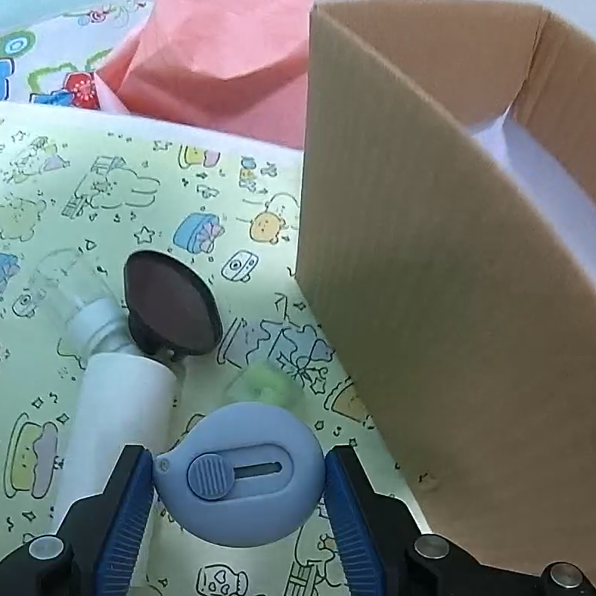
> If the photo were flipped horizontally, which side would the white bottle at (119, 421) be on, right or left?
right
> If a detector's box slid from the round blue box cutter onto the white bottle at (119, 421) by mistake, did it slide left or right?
left
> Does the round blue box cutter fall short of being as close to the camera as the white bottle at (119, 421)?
no
